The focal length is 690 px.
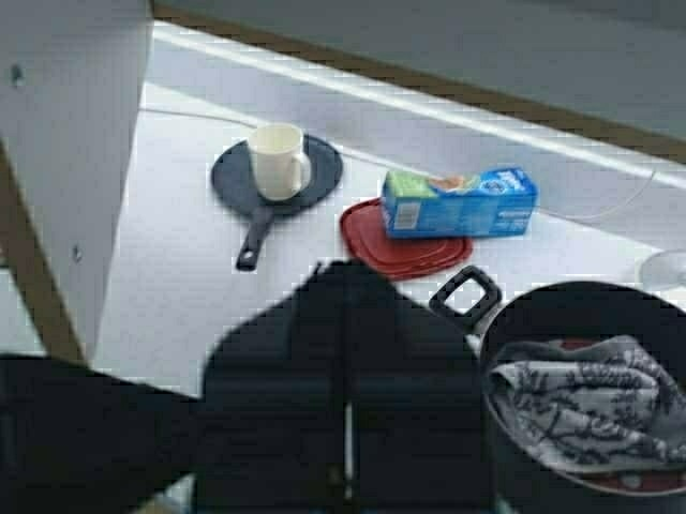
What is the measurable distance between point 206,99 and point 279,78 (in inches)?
7.00

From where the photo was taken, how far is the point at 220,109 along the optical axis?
1090mm

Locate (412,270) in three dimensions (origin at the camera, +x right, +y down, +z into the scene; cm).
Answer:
(4.6, 3.8, 81.2)

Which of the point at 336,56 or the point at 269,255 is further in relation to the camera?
the point at 269,255

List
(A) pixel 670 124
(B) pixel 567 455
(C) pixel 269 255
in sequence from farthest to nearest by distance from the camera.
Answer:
1. (C) pixel 269 255
2. (B) pixel 567 455
3. (A) pixel 670 124

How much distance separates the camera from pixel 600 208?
83.3 centimetres

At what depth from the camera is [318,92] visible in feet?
3.19

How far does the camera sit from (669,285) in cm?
75.0

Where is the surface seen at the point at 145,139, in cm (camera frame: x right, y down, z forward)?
(-34.0, -14.7, 103.0)

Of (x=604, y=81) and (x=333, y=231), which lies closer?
(x=604, y=81)

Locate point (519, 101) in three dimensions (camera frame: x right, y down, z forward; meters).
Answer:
(0.098, -0.092, 0.464)

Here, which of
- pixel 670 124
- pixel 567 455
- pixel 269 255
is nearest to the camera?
pixel 670 124

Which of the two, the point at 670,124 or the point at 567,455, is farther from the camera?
the point at 567,455

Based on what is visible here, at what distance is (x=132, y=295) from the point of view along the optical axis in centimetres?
79.8

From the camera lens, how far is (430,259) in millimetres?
825

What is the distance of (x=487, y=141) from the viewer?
2.847 feet

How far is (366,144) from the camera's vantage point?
3.231 ft

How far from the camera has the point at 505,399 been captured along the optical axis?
1.998 ft

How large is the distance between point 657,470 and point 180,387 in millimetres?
467

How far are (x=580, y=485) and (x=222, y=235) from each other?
1.737 ft

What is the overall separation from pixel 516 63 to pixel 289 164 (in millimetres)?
473

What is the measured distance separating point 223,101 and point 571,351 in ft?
2.29

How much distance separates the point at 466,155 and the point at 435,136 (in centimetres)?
4.9
